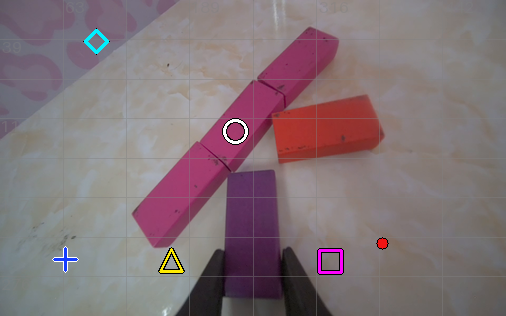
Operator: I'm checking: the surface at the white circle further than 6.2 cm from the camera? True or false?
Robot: true
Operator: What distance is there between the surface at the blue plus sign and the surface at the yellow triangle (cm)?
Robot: 8.4 cm
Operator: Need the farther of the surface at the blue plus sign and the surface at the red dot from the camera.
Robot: the surface at the blue plus sign
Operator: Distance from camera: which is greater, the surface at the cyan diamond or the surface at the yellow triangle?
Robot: the surface at the cyan diamond
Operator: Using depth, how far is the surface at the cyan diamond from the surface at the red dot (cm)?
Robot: 39.9 cm
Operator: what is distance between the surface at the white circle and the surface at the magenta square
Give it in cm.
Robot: 9.0 cm
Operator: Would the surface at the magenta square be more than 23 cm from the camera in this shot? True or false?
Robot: false
